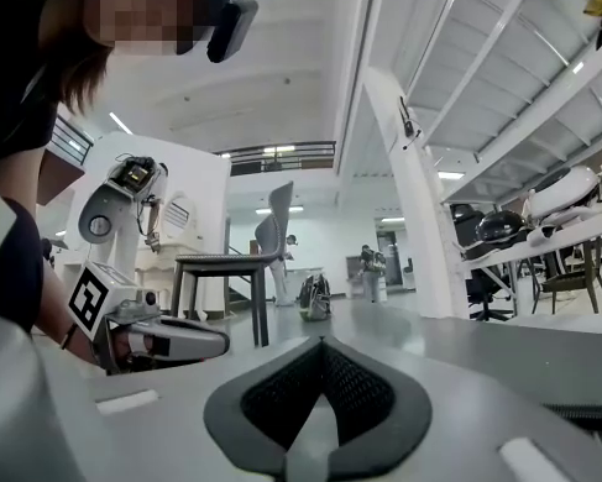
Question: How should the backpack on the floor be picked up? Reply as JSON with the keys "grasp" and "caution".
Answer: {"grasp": "hold it by its top handle or a strap and lift straight up", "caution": "lift slowly in case it is heavy or not fully closed"}

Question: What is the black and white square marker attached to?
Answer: The gripper on the left

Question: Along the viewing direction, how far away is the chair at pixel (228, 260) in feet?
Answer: 2.2ft

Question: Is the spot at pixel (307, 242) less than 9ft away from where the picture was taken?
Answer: no

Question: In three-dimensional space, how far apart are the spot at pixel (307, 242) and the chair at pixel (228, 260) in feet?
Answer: 13.4ft

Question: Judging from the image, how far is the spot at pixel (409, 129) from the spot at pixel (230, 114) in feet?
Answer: 21.3ft

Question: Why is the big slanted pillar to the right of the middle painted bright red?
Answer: The pillar isn't red; it is white.

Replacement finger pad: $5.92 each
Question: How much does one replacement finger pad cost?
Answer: $5.92

